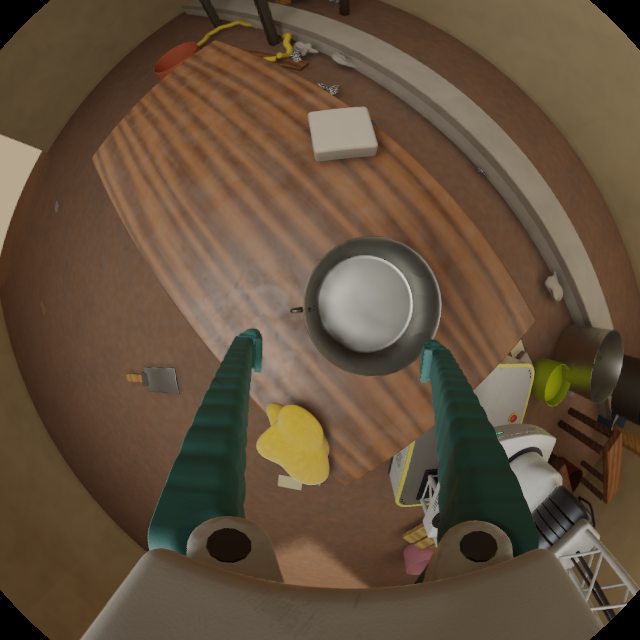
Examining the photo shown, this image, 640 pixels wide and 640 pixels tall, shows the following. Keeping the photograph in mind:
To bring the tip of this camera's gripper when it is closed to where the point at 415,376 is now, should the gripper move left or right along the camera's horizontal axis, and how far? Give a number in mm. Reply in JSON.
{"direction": "right", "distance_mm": 156}

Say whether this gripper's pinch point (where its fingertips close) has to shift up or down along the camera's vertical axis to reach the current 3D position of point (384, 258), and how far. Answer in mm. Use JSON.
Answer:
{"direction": "up", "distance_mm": 147}

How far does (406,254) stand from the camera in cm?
32.8

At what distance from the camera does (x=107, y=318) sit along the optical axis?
1.165m

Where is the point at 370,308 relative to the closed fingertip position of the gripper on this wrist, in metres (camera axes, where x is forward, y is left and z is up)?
(0.142, -0.063, 0.061)

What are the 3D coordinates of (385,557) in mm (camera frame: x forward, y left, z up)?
(1174, -462, -1675)

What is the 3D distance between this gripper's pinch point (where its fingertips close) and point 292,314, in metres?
0.184

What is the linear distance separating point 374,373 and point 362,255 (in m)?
0.214

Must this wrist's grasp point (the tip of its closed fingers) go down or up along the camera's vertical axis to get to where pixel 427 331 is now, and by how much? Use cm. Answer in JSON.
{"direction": "up", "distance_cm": 2.4}

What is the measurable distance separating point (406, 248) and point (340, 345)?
0.701 ft

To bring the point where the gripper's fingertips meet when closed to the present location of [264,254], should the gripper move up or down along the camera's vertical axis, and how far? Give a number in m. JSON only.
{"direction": "up", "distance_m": 0.162}

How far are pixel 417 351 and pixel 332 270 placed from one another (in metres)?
0.206

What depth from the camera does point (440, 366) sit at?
0.649 feet

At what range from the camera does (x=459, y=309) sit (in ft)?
1.417

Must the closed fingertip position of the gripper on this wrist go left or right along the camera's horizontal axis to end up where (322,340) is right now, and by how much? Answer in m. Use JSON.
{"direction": "left", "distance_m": 0.023}

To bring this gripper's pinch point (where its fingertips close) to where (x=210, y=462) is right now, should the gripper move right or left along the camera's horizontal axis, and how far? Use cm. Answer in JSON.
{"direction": "left", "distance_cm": 6.1}

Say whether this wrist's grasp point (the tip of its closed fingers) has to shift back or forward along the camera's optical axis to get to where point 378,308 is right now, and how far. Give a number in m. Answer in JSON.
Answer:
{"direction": "forward", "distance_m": 0.141}

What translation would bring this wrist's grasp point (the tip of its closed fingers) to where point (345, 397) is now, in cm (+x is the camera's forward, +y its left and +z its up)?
(16.6, -2.2, -10.8)

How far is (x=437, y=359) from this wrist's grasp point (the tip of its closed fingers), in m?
0.116

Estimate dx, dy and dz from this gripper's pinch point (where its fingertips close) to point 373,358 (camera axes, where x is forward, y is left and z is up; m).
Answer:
(0.102, -0.061, -0.023)
